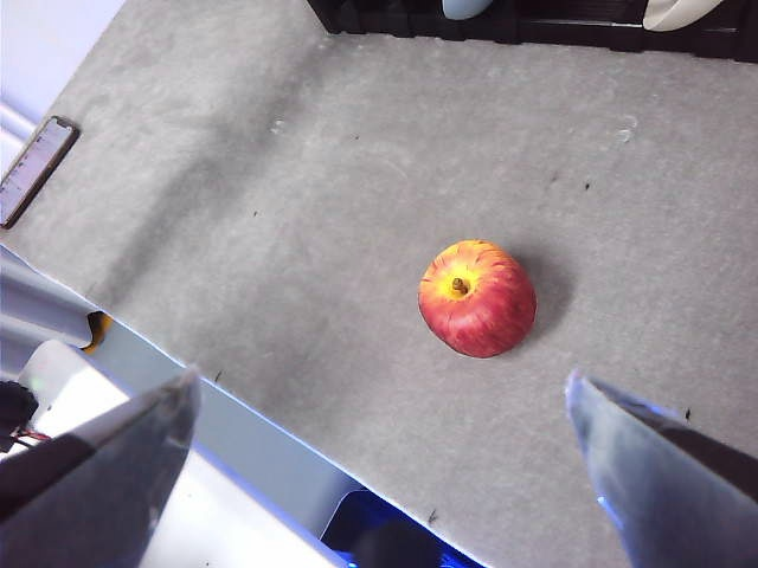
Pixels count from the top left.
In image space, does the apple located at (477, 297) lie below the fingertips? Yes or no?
No.
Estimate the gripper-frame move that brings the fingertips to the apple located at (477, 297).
In the gripper frame, the offset from the fingertips to the apple located at (477, 297) is 5.4 centimeters to the right, 5.0 centimeters down and 17.6 centimeters forward.
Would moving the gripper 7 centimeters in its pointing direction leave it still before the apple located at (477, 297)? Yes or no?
Yes
